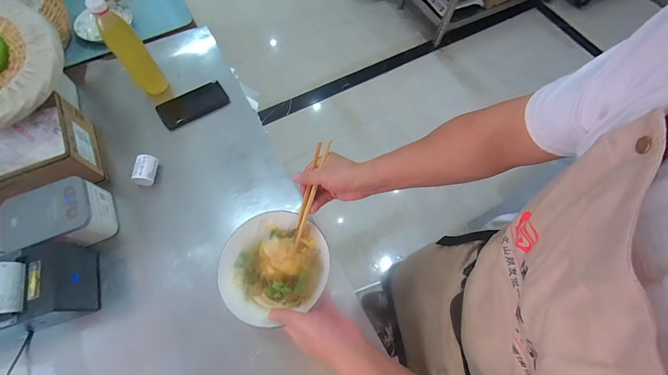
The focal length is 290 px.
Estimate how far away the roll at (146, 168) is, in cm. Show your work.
Endpoints: (149, 154), (140, 185)
True span ≈ 7.1 cm
Span in pixels = √((149 - 140)² + (185 - 154)²) = 32 px
Depth = focal length · true span / span in pixels = 290 · 7.1 / 32 = 64.3 cm
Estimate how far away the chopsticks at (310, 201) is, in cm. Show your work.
Endpoints: (327, 141), (294, 251)
True span ≈ 20.3 cm
Span in pixels = √((327 - 294)² + (251 - 141)²) = 115 px
Depth = focal length · true span / span in pixels = 290 · 20.3 / 115 = 51.2 cm
